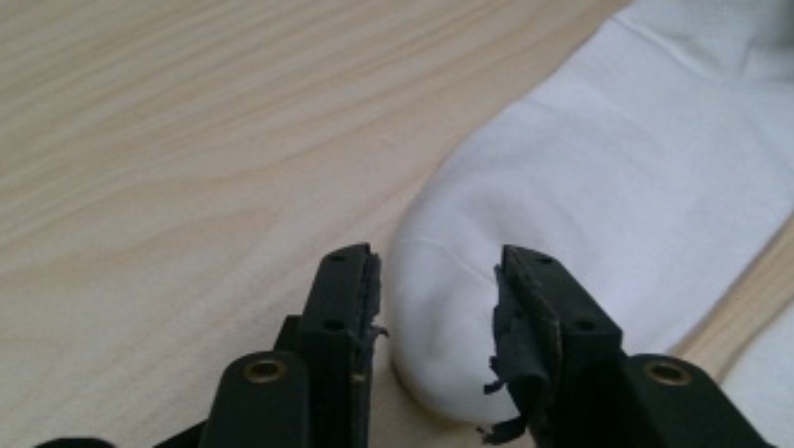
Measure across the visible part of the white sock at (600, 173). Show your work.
Physical size ≈ 8.0 cm
Edges: (531, 92), (711, 305)
Size in the image = sqrt((711 - 531)^2 + (305 - 92)^2) = 279 px
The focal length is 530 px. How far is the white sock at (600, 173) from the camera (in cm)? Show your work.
Distance from the camera = focal length * physical size / size in the image = 530 * 8.0 / 279 = 15.2 cm
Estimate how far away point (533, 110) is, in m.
0.160
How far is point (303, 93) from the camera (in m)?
0.159
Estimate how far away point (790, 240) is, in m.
0.149
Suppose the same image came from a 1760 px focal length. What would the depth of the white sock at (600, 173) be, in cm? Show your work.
Distance from the camera = focal length * physical size / size in the image = 1760 * 8.0 / 279 = 50.5 cm
